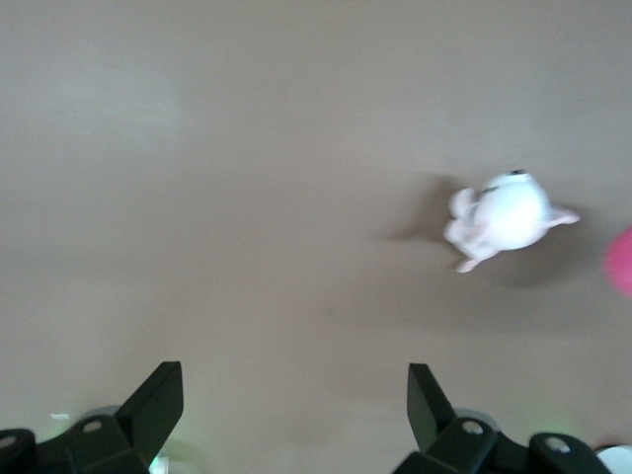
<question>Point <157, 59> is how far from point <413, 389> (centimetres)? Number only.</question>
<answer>61.8</answer>
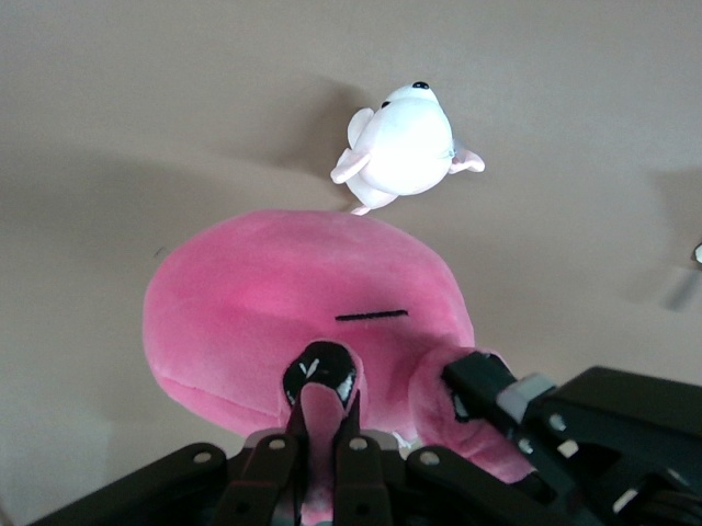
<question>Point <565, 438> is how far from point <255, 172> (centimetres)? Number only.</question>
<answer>47.4</answer>
